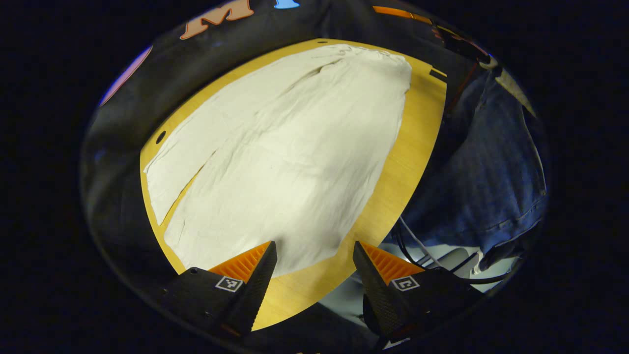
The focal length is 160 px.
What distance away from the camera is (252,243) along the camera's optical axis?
162 mm

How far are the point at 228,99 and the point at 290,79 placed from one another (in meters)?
0.152

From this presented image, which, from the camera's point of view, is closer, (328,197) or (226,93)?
(328,197)

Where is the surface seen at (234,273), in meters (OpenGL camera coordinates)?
(-0.052, -0.070, -0.076)

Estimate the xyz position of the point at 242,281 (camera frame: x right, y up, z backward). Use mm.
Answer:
(-40, -64, -63)

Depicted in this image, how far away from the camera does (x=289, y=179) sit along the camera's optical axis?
0.185 metres

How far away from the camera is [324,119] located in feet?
0.687

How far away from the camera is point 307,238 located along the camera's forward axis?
0.158m

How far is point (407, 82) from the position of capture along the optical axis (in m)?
0.229

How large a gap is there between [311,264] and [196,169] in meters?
0.240

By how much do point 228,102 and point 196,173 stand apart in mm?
198

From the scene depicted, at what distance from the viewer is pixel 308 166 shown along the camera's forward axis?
7.31 inches

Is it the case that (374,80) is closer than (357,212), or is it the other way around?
(357,212)

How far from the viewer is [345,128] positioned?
19.9 cm

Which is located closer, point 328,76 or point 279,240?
point 279,240

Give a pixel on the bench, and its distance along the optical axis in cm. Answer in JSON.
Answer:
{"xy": [417, 147], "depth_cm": 17.6}

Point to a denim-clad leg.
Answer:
[491,172]

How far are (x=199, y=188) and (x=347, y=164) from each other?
0.221 metres

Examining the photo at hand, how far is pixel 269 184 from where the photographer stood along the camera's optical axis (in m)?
0.187
